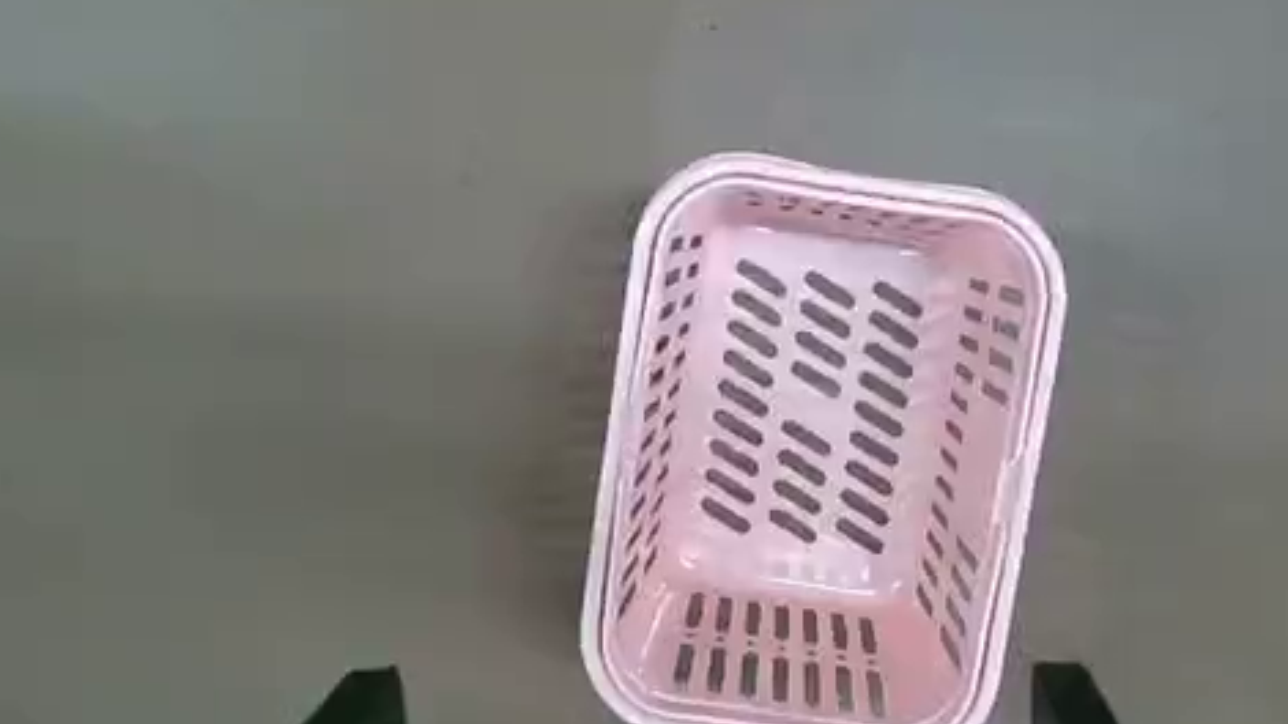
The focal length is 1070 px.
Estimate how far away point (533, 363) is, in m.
0.639
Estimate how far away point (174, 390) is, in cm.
63.8
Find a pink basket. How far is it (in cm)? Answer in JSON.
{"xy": [842, 335], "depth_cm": 63.7}
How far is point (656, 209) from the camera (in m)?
0.479
